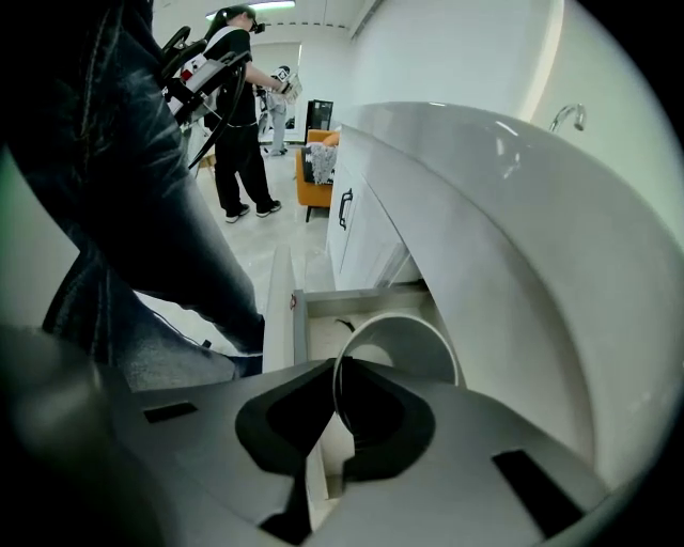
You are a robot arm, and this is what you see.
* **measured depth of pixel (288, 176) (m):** 1.75
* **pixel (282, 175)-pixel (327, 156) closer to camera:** pixel (327, 156)
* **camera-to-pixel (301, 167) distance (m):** 0.90
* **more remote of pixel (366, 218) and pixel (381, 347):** pixel (366, 218)
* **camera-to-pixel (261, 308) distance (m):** 0.79
